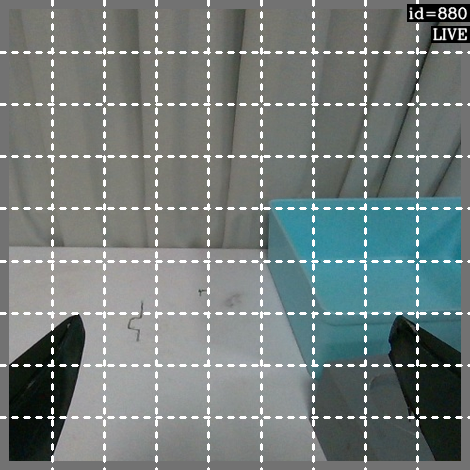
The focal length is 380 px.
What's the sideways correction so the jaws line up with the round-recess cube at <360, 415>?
Right: 11.1cm
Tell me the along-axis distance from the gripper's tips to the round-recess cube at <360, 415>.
9.2cm
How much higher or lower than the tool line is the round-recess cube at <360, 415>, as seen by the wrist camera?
Down: 17.5cm
